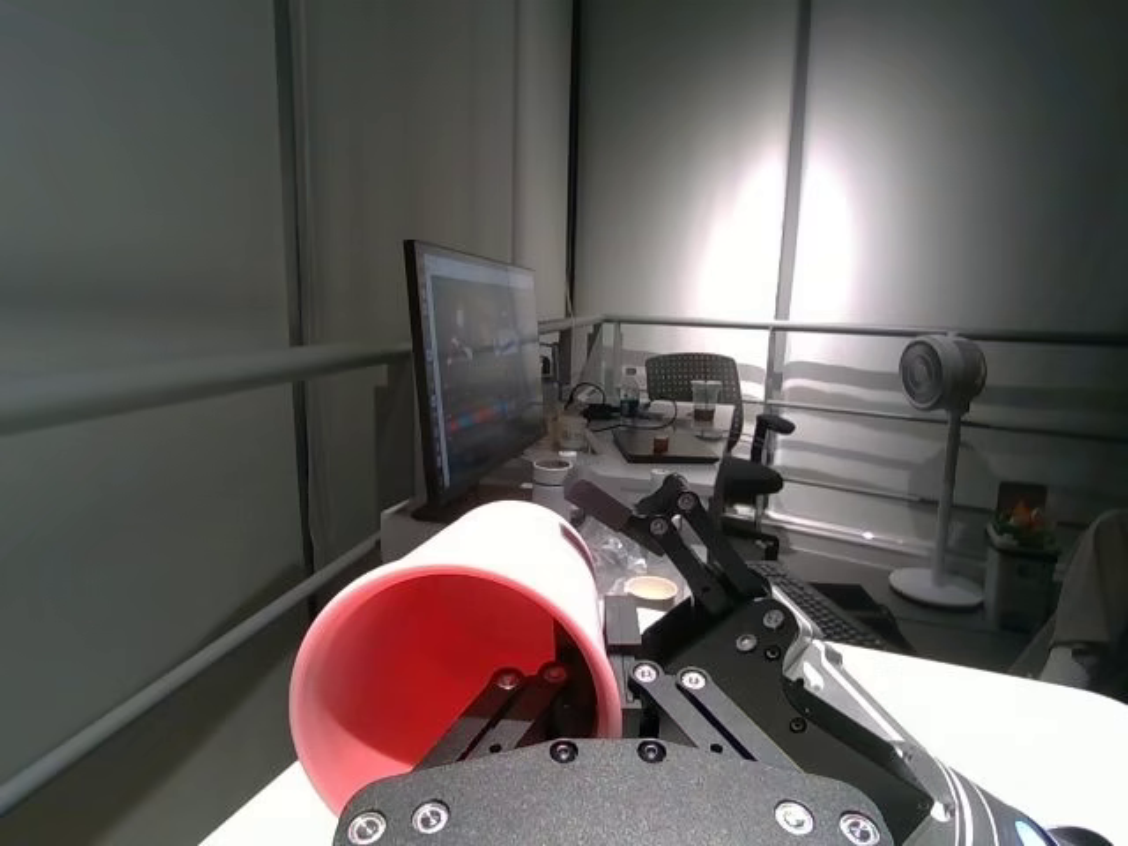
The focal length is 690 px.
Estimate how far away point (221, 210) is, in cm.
103.2
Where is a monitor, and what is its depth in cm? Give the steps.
Pixel: (476, 339)
Opposite edges: (468, 254), (487, 472)
Span in the image = sqrt((487 - 468)**2 + (472 - 254)**2) = 219 px
True span ~ 35.9 cm
Depth = focal length * true span / span in the image = 690 * 35.9 / 219 = 113.1 cm
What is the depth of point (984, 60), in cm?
242.4
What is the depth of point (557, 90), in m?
2.77
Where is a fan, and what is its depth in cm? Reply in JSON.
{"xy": [942, 365], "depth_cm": 225.3}
